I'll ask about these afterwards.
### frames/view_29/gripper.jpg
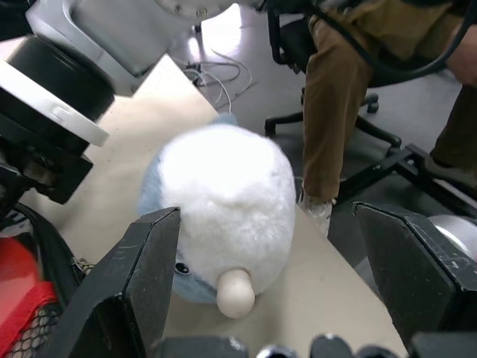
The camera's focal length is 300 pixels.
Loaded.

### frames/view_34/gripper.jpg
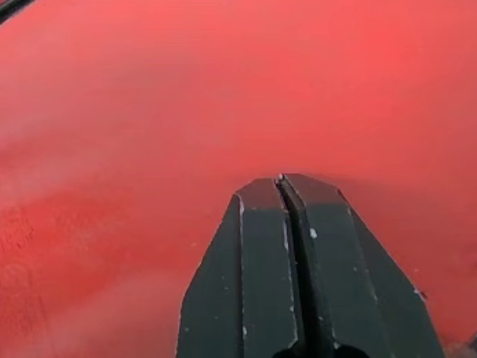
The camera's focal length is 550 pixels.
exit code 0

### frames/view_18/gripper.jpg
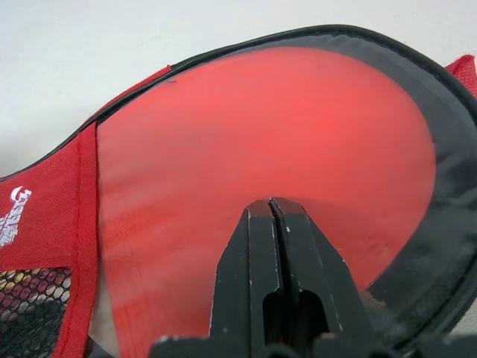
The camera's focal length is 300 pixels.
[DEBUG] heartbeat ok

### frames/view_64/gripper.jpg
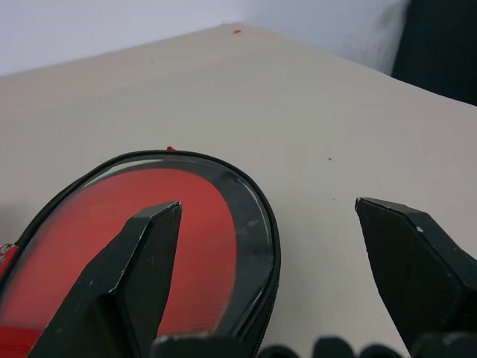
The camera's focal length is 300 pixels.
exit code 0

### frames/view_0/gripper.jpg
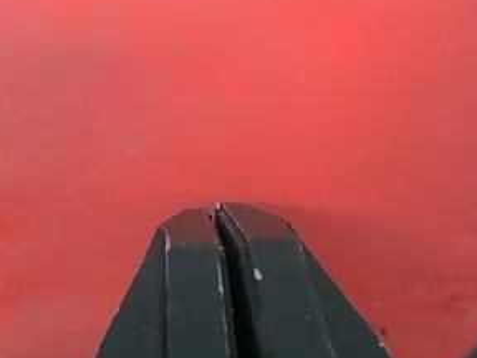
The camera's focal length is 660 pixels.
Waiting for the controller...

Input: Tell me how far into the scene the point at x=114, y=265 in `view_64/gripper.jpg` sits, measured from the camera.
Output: Estimated at 6.3 cm.
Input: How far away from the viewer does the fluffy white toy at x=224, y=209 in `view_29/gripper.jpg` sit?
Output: I'd say 11.3 cm.
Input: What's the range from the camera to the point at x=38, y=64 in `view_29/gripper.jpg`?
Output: The point at x=38, y=64 in `view_29/gripper.jpg` sits about 13.2 cm away.
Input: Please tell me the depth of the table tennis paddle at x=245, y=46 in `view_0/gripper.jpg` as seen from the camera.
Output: I'd say 12.9 cm.
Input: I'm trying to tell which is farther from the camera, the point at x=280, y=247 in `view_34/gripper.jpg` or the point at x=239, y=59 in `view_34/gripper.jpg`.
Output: The point at x=239, y=59 in `view_34/gripper.jpg` sits farther back.
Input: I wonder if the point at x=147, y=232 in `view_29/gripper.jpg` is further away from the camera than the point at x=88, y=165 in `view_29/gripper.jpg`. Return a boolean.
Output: False
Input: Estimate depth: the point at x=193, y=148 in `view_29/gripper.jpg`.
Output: The camera is 12.5 cm from the point at x=193, y=148 in `view_29/gripper.jpg`.
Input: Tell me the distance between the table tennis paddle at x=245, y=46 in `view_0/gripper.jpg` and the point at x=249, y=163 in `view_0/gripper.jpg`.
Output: About 2.6 cm, straight-line.
